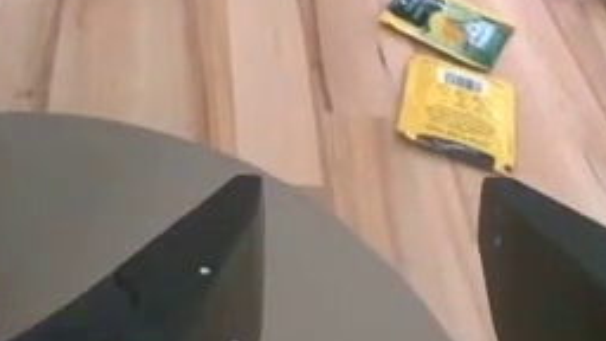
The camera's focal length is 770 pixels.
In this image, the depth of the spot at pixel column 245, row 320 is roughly 9.0 centimetres.
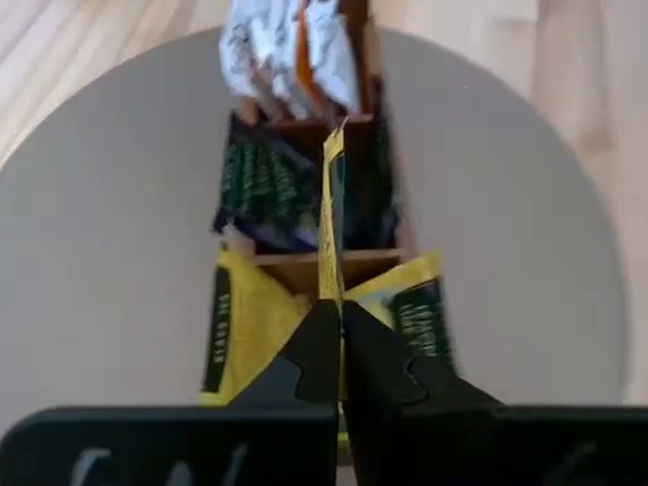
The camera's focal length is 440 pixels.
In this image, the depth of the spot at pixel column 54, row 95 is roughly 30.7 centimetres.
